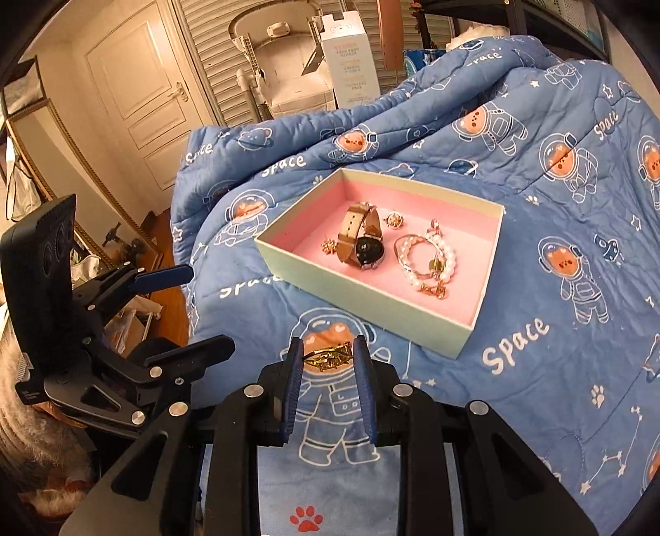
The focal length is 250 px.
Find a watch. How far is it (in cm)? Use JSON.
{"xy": [361, 216], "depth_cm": 21.1}
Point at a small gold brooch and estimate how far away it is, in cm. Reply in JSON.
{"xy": [333, 356], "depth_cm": 18.9}
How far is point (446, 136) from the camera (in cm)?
30.8
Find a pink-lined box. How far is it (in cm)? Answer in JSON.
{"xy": [381, 296], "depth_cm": 16.7}
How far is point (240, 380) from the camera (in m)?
0.189
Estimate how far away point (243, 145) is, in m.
0.343
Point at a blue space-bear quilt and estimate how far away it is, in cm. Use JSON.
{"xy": [519, 127], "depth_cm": 22.9}
